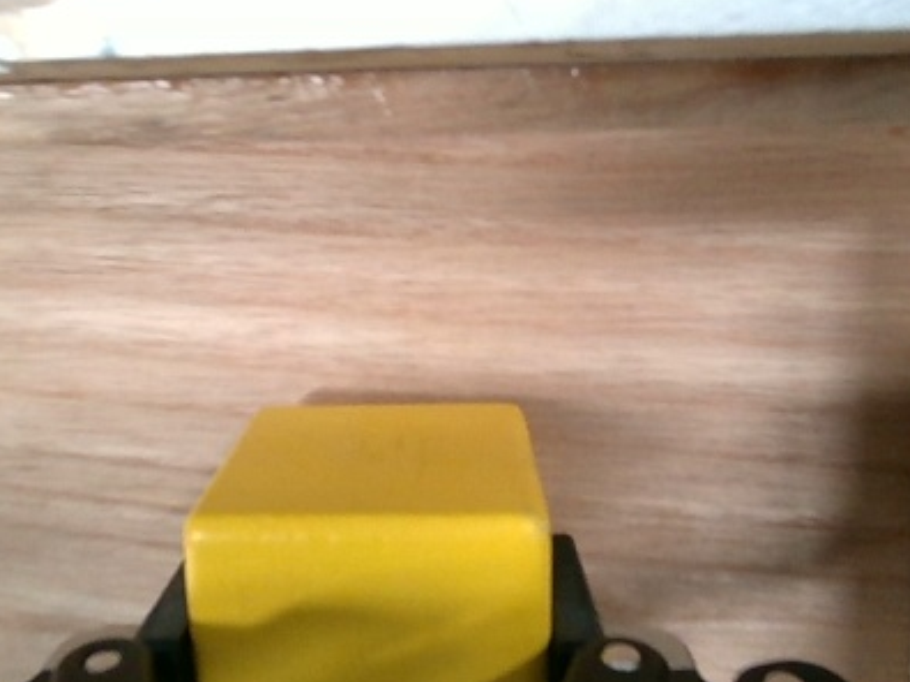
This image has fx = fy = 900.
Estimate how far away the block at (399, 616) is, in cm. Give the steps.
Actual size ≈ 4.8 cm
Endpoints: (192, 616), (549, 616)
Size in pixels = 549 - 192 = 357 px
Distance = focal length * actual size / size in pixels = 900 * 4.8 / 357 = 12.1 cm
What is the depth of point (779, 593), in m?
0.17
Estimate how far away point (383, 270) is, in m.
0.17
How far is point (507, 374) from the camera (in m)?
0.17
